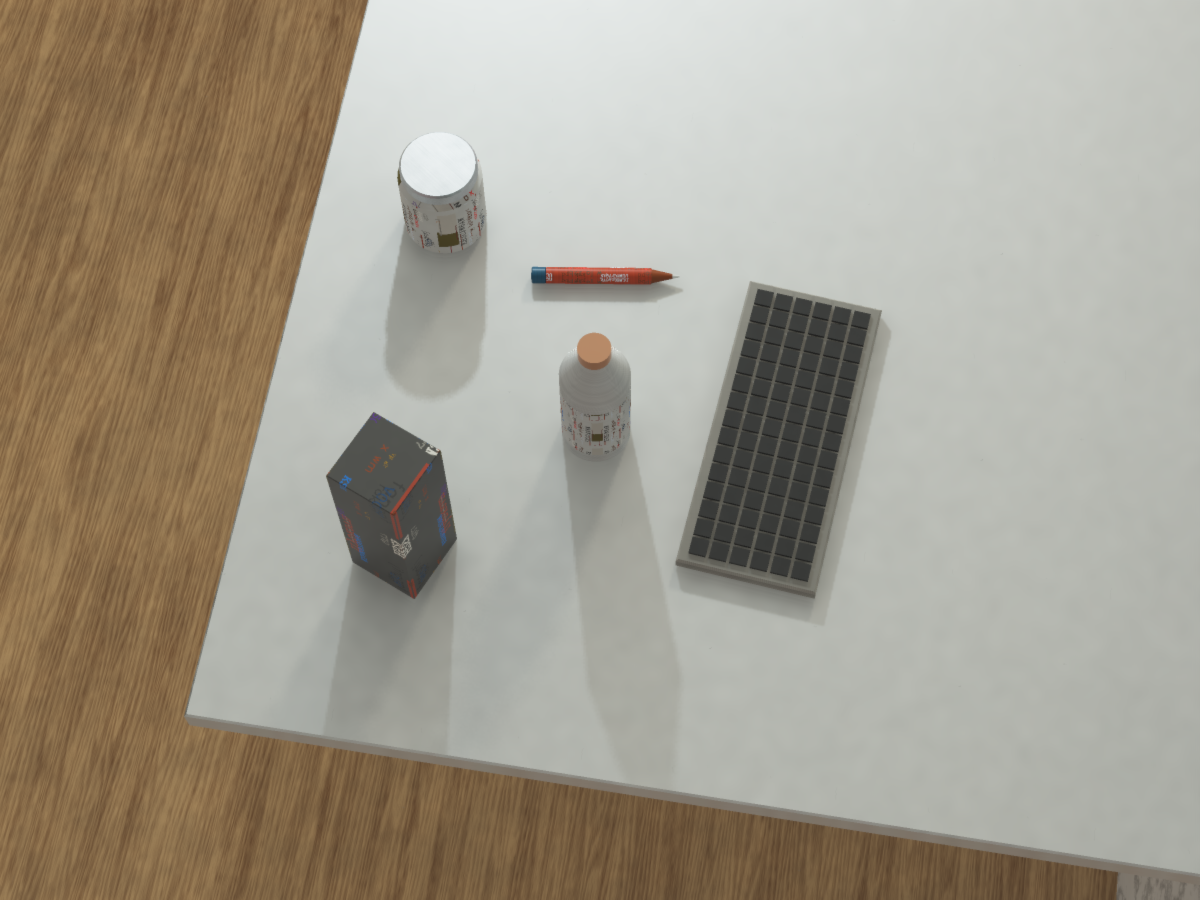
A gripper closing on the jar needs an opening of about 0.08 metres.
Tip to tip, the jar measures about 0.12 metres.
